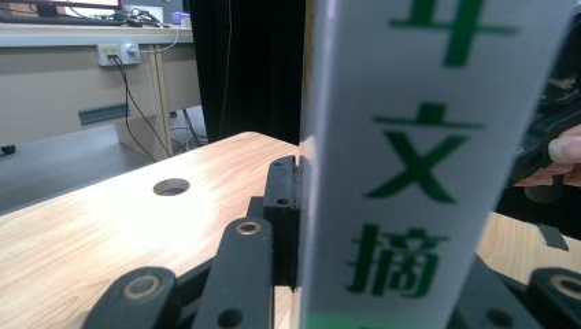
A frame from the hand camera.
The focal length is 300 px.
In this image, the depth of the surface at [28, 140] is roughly 1.172 meters.
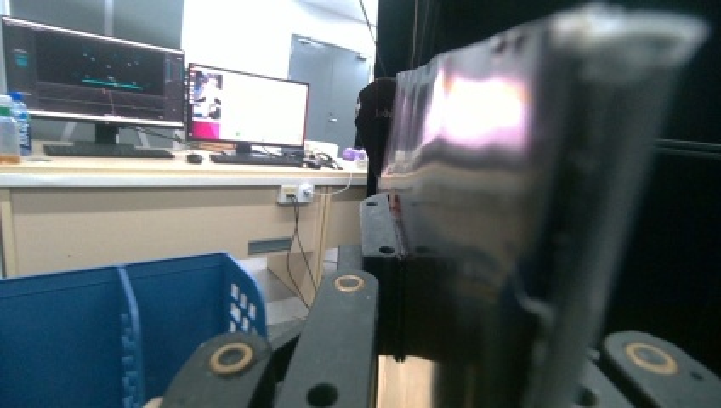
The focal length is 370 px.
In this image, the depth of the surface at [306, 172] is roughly 1.788 meters.
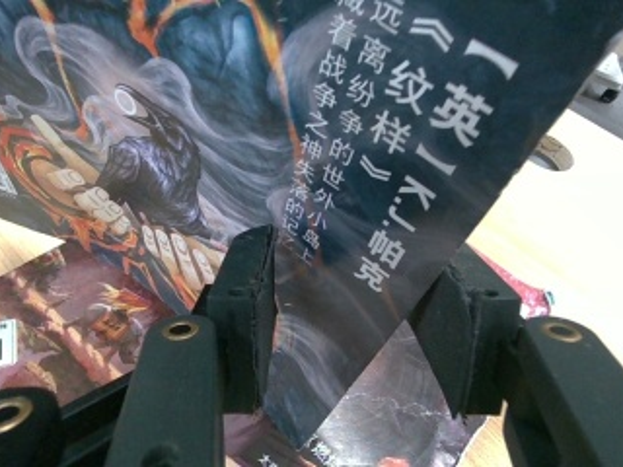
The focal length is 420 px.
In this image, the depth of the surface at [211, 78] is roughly 0.103 meters.
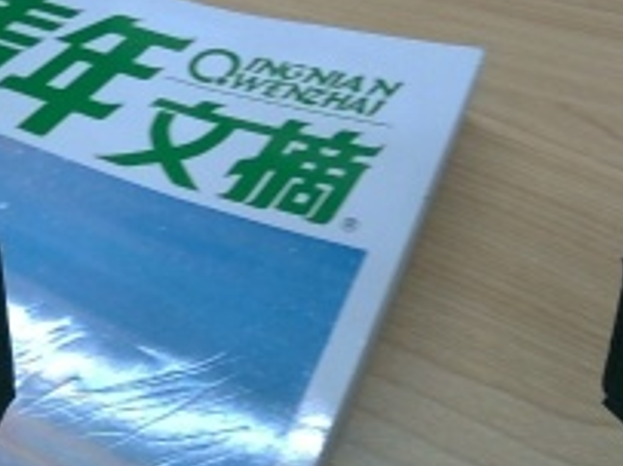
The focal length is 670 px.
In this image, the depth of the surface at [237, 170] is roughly 0.168 meters.
